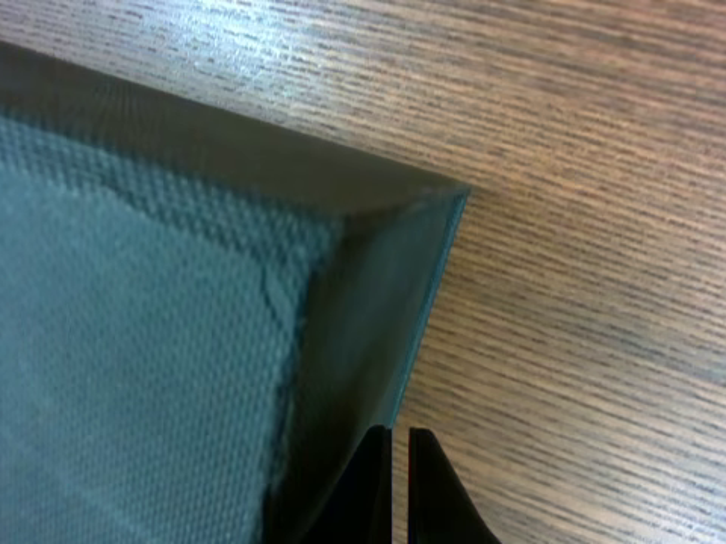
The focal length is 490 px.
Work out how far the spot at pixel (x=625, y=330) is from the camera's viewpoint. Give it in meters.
0.11
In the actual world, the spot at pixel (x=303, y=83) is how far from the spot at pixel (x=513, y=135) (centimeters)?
5
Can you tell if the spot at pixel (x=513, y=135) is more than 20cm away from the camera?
no
